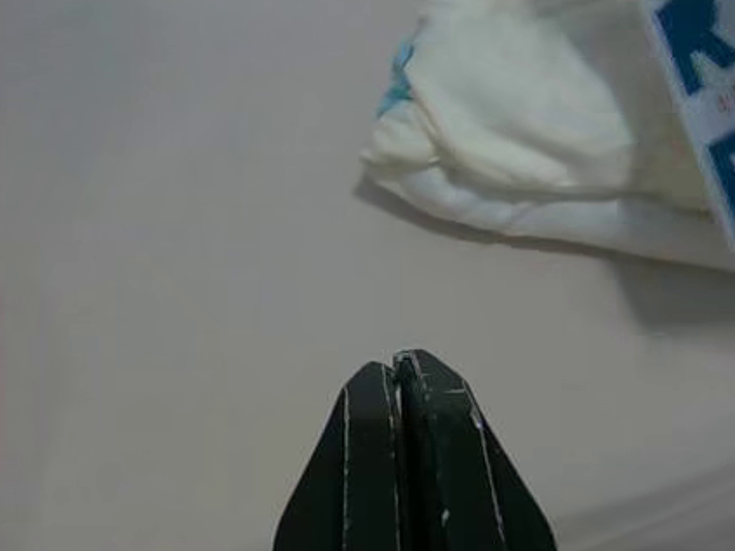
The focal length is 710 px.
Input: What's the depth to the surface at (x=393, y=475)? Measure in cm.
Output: Roughly 7.8 cm.
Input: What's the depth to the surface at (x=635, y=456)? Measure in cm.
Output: Roughly 34.1 cm.
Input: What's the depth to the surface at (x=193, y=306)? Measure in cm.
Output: Roughly 46.3 cm.
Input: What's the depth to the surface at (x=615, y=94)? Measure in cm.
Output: Roughly 35.6 cm.
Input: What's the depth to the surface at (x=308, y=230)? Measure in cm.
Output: Roughly 45.8 cm.
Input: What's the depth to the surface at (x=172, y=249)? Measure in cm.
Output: Roughly 49.4 cm.
